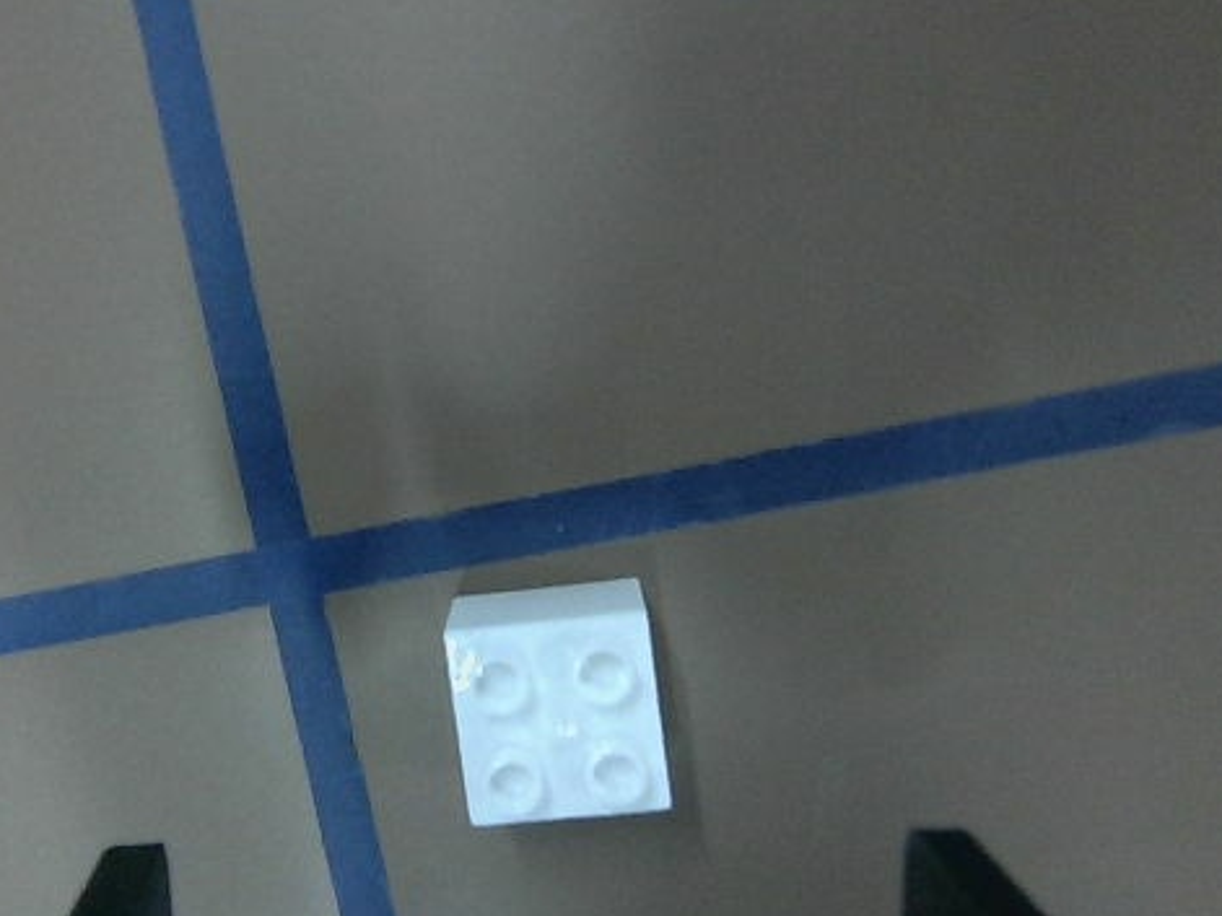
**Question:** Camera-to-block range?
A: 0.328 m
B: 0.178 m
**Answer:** B

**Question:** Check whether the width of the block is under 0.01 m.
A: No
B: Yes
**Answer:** A

